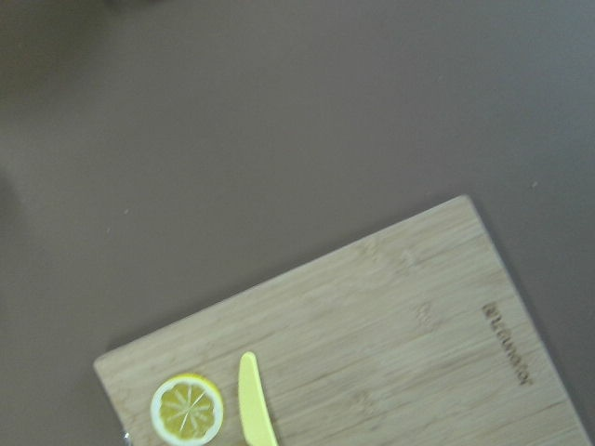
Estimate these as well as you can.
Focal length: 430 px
1. Point (99,98) and point (136,331): distance, in m?
0.196 m.
2. What's the range from the camera to point (331,103), in m?
0.349 m.
3. What depth would a depth sensor at the camera report for point (128,300), in m?
0.359 m.
4. Point (139,324) to point (207,162), how far, in m?
0.146 m.
5. what is distance of point (139,324) to the camera
Give it in m.
0.358 m.
6. i need the depth for point (136,331)
Give it in m.
0.358 m.
7. How far away does point (207,162) sit from the point where this was shot, in m?
0.355 m.
